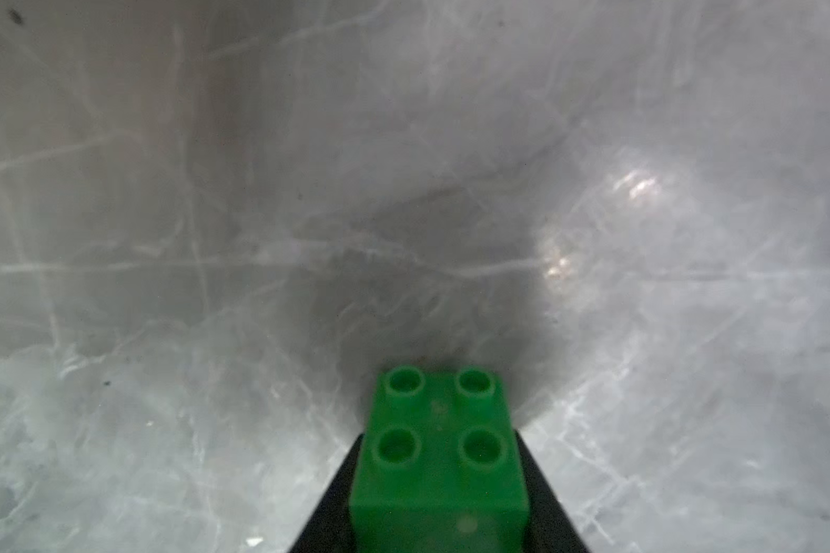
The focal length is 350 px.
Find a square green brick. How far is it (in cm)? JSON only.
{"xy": [439, 502], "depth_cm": 6.3}
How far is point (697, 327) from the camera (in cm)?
8.5
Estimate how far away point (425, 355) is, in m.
0.09
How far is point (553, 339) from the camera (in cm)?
8.7
